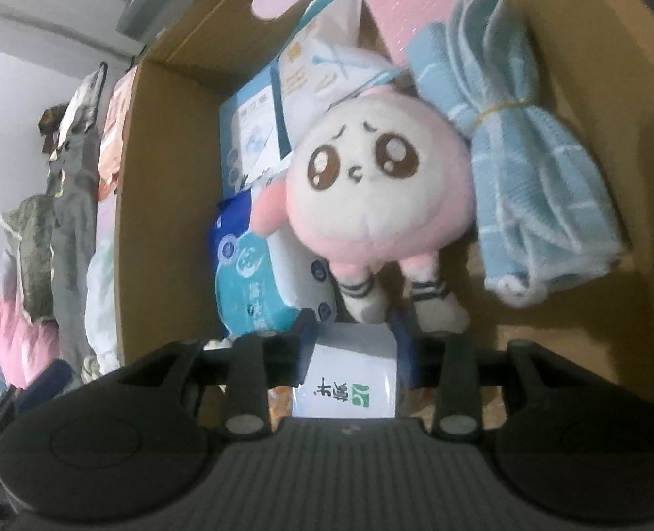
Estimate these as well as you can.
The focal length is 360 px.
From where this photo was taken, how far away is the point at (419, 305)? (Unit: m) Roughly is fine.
Estimated at 0.17 m.

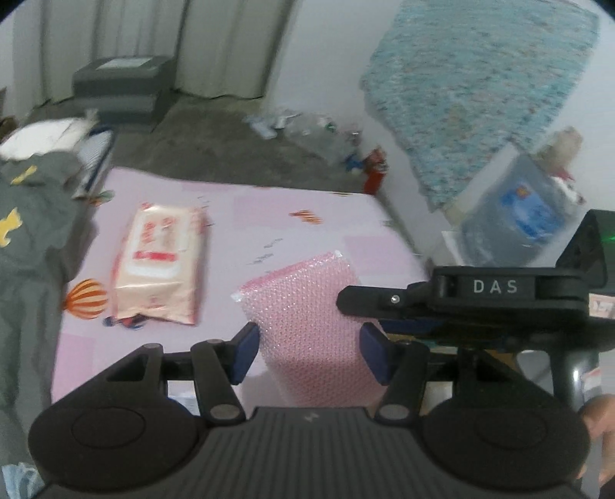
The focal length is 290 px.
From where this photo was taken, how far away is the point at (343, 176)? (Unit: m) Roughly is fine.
Estimated at 1.59 m.

